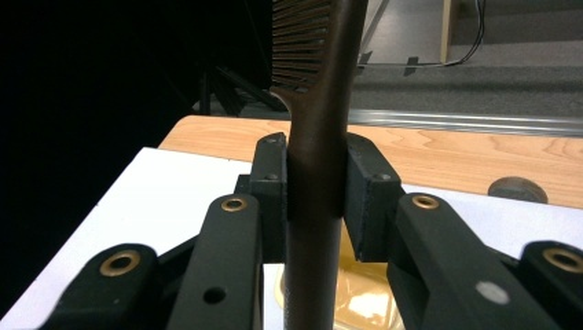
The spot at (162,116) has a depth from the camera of 129 cm.
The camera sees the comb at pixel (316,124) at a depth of 9 cm.
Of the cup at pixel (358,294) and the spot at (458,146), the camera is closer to the cup at pixel (358,294).
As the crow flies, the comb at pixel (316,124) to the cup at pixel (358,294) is 22 cm.
